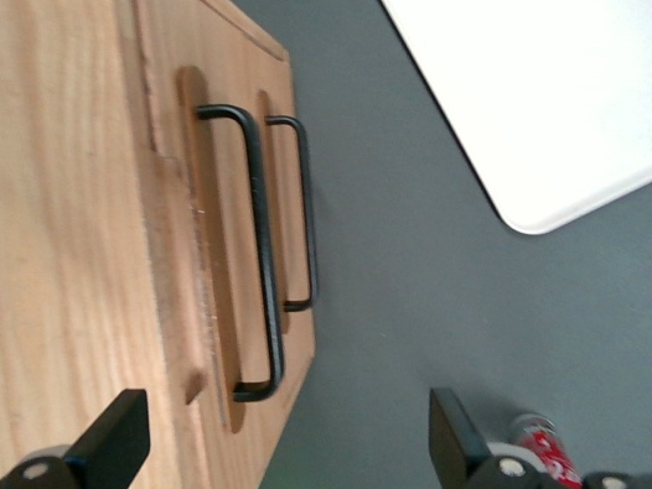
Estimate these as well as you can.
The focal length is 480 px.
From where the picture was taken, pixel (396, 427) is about 22.8 in away.
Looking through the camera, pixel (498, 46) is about 18.6 in away.
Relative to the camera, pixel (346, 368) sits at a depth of 22.6 in.
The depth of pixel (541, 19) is 18.2 in.
